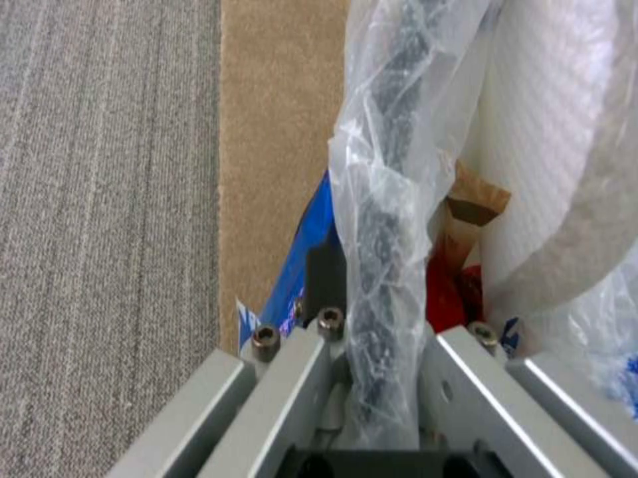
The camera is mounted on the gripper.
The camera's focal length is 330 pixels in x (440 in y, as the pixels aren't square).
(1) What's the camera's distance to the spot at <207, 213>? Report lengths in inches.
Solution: 18.0 in
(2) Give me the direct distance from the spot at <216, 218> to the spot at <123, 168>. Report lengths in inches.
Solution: 5.6 in
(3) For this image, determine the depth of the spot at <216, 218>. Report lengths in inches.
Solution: 18.1 in
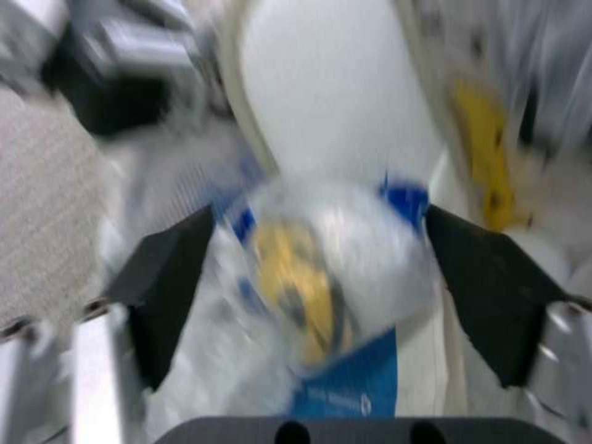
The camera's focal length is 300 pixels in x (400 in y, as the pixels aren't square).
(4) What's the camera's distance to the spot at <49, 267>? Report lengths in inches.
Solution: 29.1 in
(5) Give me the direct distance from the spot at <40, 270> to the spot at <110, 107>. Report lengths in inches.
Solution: 33.3 in
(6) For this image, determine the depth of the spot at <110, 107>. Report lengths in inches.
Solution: 4.8 in
